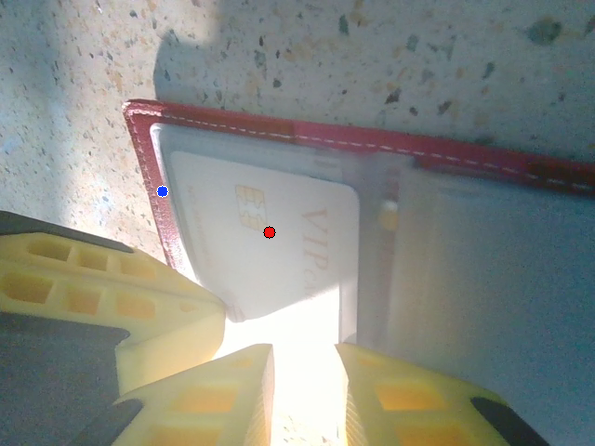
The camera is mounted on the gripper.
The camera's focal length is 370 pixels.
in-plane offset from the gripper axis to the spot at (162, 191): left 0.043 m, up 0.033 m
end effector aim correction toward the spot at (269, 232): left 0.008 m, up 0.032 m
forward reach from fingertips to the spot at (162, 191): 0.036 m
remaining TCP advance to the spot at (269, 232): 0.011 m
